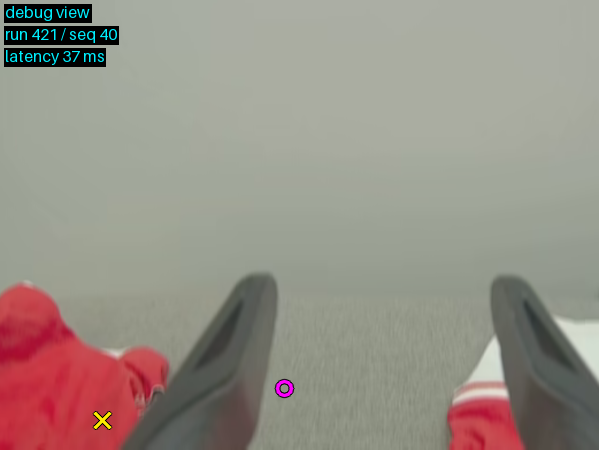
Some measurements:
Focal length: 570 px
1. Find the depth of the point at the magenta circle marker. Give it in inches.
13.3 inches
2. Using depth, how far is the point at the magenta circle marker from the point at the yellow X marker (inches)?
4.0 inches
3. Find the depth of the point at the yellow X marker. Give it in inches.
11.1 inches
